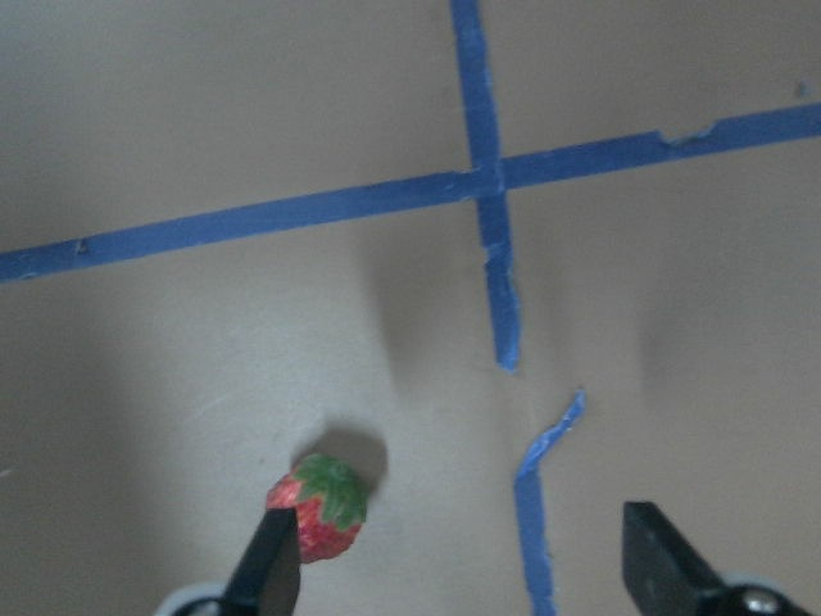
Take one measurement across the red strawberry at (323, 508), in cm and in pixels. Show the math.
True size ≈ 3.3 cm
Opposite edges: (296, 466), (348, 547)
Size in pixels = √((348 − 296)² + (547 − 466)²) = 96 px
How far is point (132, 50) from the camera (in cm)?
18.7
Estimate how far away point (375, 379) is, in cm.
20.1
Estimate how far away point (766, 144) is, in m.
0.181
